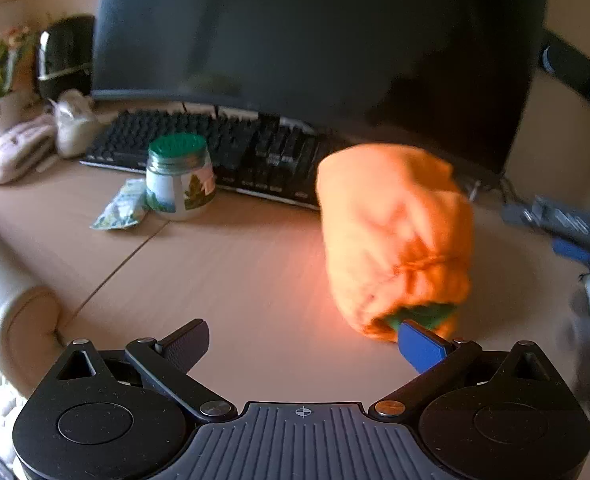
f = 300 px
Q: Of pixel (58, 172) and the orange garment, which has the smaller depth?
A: orange garment
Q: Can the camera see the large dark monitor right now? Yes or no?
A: Yes.
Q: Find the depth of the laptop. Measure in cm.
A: Laptop not visible.
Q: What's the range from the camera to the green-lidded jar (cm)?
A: 28.7
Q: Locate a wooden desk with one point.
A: (230, 274)
